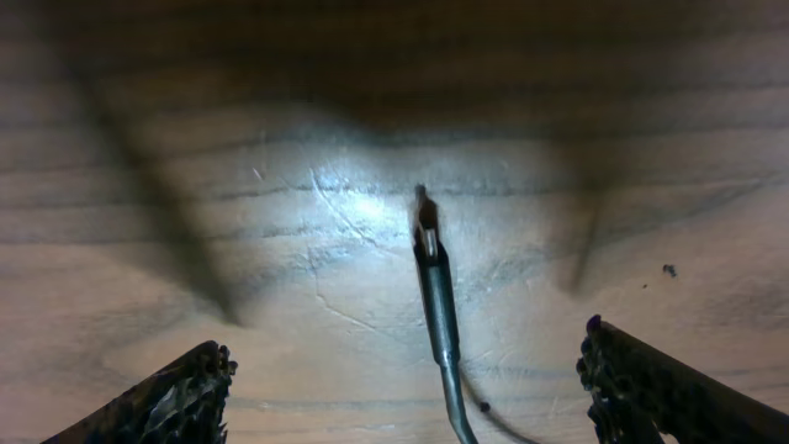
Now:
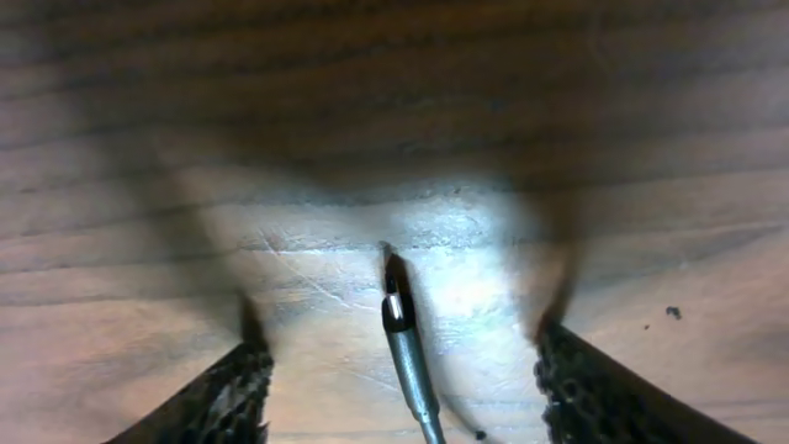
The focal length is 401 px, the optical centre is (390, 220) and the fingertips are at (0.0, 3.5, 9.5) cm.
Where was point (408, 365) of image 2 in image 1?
[438, 299]
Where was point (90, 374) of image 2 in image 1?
[115, 328]
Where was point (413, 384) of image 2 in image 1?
[441, 321]
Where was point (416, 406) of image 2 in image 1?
[441, 346]
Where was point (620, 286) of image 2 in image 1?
[625, 242]
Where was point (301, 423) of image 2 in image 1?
[313, 390]
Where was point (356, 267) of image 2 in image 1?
[393, 211]
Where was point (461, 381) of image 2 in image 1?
[473, 343]
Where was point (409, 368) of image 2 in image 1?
[439, 302]
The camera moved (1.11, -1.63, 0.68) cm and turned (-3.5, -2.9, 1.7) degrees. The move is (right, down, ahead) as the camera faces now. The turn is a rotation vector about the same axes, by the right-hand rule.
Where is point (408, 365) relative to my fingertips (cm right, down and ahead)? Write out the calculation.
Match in image 1: (438, 299)
Lens distortion: small
Corrected for the turn = (438, 299) rotated by (3.5, 2.9, -1.7) degrees = (460, 273)
Parallax in y = 273 - 365 = -92 px
Pixels from centre = 273 - 220 = 53 px
Depth = (focal length * move down - pixels from centre * move ahead) / parallax = (401 * (-1.63) - 53 * 0.68) / (-92) = (-653.63 - 36.04) / (-92) = -689.67 / (-92) = 7.5 cm
Right of the camera = (x - centre x) * depth / focal length = (408 - 390) * 7.5 / 401 = 0.3 cm
Down from the camera = (y - centre y) * depth / focal length = (365 - 220) * 7.5 / 401 = 2.7 cm
From the fingertips = (right, down, depth) - fingertips = (0.3, 2.7, 7.5) - (0.0, 3.5, 9.5) = (0.3, -0.8, -2.0) cm
Is that point where the fingertips would close? maybe
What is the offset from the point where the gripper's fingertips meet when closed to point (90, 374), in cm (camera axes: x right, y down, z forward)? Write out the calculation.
Match in image 1: (115, 328)
Lens distortion: small
Corrected for the turn = (115, 328) rotated by (3.5, 2.9, -1.7) degrees = (150, 307)
Parallax in y = 307 - 374 = -67 px
Pixels from centre = 307 - 220 = 87 px
Depth = (focal length * move down - pixels from centre * move ahead) / parallax = (401 * (-1.63) - 87 * 0.68) / (-67) = (-653.63 - 59.16) / (-67) = -712.79 / (-67) = 10.6 cm
Right of the camera = (x - centre x) * depth / focal length = (90 - 390) * 10.6 / 401 = -7.9 cm
Down from the camera = (y - centre y) * depth / focal length = (374 - 220) * 10.6 / 401 = 4.1 cm
From the fingertips = (right, down, depth) - fingertips = (-7.9, 4.1, 10.6) - (0.0, 3.5, 9.5) = (-7.9, 0.6, 1.1) cm
Is that point where the fingertips would close? no
